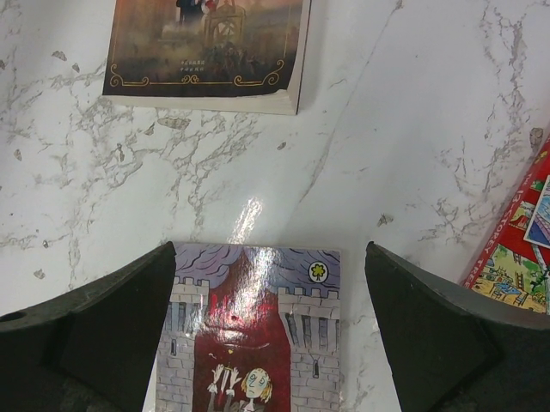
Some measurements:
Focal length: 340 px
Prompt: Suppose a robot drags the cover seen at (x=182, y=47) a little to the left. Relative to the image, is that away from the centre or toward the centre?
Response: Away from the centre.

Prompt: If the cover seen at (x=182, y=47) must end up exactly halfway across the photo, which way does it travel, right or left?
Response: Right.

